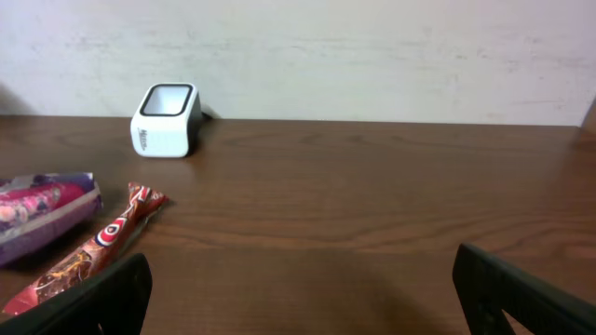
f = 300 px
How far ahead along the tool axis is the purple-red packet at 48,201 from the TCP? 6.8 in.
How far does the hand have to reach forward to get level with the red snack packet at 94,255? 5.4 in.
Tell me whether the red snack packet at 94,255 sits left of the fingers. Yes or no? Yes.
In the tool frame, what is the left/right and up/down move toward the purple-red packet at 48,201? Left: 9.3 in and down: 3.1 in.
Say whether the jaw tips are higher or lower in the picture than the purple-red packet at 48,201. Lower.
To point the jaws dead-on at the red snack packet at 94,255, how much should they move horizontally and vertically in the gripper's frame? Left: 7.1 in and down: 4.4 in.
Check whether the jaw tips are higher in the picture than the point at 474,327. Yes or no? Yes.
